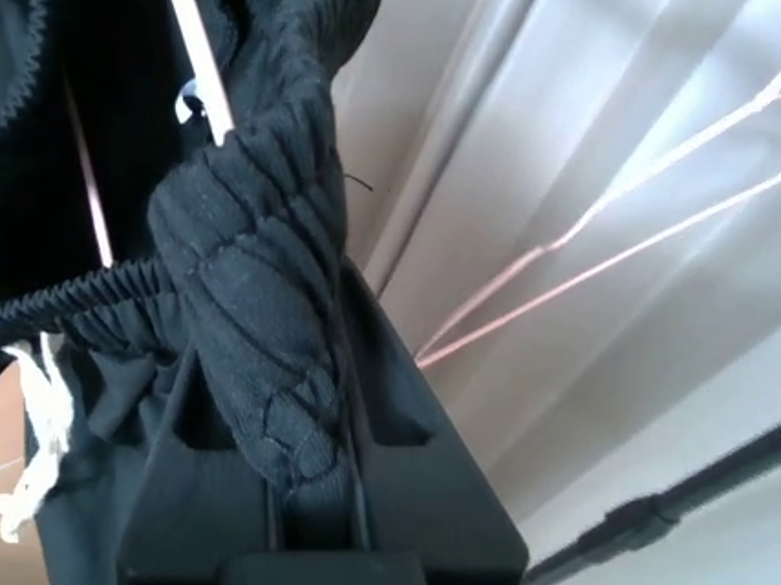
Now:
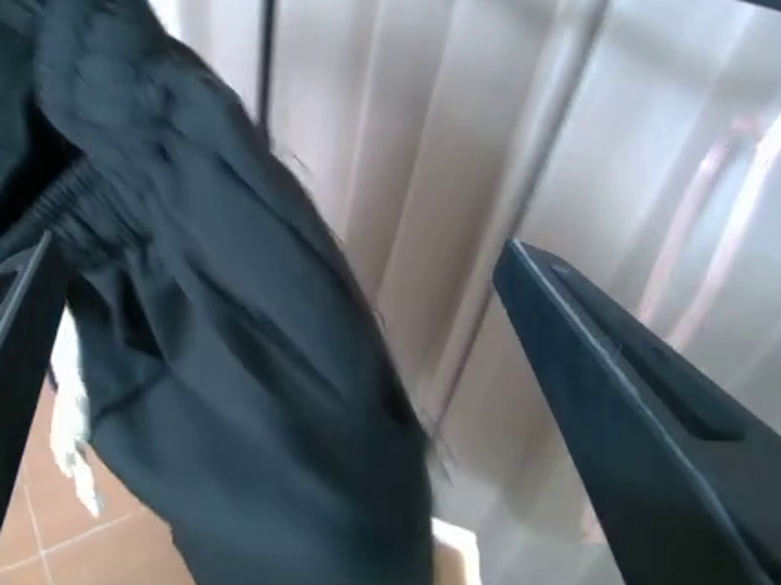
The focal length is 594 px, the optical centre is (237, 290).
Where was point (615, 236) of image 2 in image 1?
[537, 182]
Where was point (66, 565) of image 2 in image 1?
out of view
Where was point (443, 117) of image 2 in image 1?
[376, 47]
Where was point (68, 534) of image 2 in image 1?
out of view
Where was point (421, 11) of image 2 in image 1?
out of view
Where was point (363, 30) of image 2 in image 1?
out of view
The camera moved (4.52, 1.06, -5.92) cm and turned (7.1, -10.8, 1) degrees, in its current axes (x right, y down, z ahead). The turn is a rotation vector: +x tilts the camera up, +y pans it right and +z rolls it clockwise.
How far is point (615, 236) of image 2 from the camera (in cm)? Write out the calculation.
Match in image 1: (537, 182)
Lens distortion: small
Corrected for the turn = (537, 182) rotated by (-7.1, 10.8, -1) degrees = (686, 241)
Disparity in x = 686 - 615 = 71 px
Pixels from centre = 686 - 237 = 449 px
Depth = (focal length * move right - pixels from centre * move ahead) / disparity = (594 * 4.52 - 449 * (-5.92)) / 71 = (2684.88 - (-2658.08)) / 71 = 5342.96 / 71 = 75.3 cm
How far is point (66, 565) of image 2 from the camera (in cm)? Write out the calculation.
Match in image 1: out of view, so can't triangulate
Depth: about 129.0 cm
